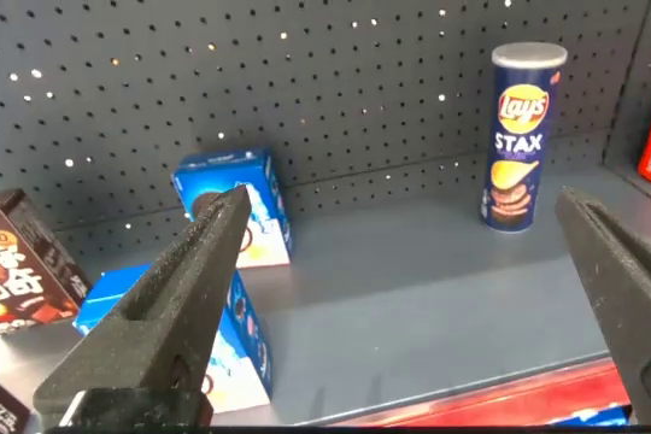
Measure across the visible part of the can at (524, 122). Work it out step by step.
Physical size ≈ 20.8 cm
Opposite edges: (517, 231), (530, 42)
Apparent size = sqrt((530 - 517)^2 + (231 - 42)^2) = 189 px
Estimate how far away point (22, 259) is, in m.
0.400
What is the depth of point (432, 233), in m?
0.503
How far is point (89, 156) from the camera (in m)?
0.451
